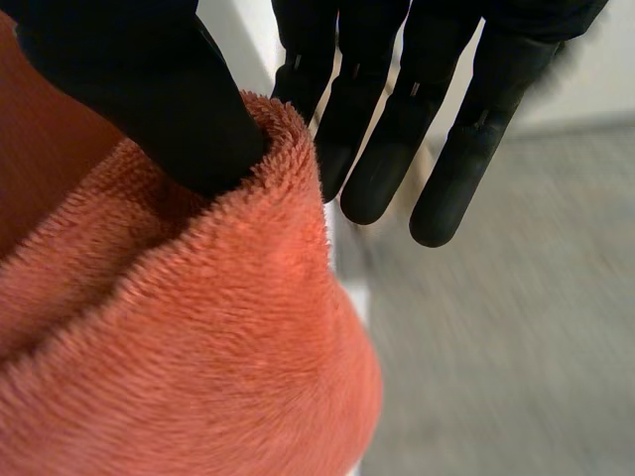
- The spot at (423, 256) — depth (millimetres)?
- 761 millimetres from the camera.
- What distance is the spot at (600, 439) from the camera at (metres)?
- Close to 0.526 metres.
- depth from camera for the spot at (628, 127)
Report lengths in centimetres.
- That's 76.4 centimetres.
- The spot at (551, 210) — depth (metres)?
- Close to 0.725 metres.
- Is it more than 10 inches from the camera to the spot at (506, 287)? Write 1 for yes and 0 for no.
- 1
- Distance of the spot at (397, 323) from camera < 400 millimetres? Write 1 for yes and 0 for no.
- 0
